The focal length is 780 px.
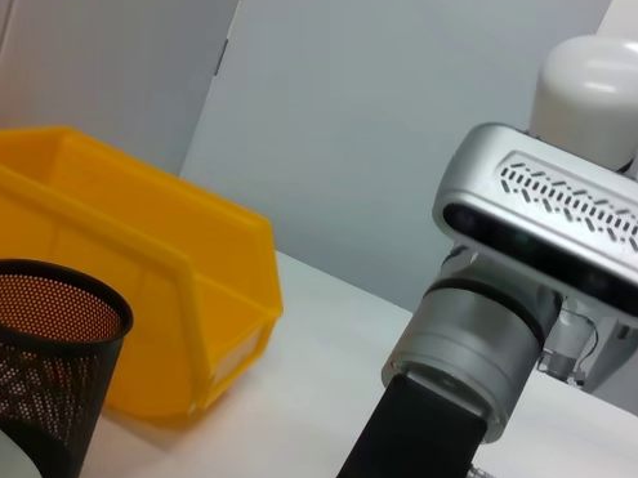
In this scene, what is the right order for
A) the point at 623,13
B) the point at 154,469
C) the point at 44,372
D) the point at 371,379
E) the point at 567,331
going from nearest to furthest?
1. the point at 44,372
2. the point at 154,469
3. the point at 371,379
4. the point at 567,331
5. the point at 623,13

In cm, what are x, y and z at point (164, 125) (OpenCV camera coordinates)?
(-16.8, -12.3, 84.6)

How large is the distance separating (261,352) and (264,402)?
3.7 centimetres

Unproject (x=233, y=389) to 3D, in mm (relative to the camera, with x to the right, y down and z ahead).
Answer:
(-63, 111, 576)

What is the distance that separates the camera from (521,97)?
0.926 metres

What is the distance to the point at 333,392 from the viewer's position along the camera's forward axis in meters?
0.633

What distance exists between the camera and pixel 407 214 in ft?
3.167

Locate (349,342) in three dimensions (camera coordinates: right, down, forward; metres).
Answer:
(0.029, 0.097, 0.742)

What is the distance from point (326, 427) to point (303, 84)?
1.550ft

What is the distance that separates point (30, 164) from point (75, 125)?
112 mm

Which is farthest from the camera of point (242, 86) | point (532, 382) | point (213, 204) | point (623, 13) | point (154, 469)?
point (623, 13)

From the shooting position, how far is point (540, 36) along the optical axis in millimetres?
907

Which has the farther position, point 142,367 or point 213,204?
point 213,204

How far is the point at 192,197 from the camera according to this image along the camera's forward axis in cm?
57.7

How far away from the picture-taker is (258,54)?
91.4 centimetres

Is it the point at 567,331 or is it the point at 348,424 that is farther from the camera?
the point at 567,331

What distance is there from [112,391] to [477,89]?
60.1 cm

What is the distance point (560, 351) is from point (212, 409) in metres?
1.522

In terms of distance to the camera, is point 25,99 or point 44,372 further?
point 25,99

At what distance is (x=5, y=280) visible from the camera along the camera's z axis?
0.395 meters

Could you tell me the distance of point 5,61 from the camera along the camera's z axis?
0.544 m

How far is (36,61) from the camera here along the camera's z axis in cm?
57.7

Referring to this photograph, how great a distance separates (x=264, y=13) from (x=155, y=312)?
21.18 inches
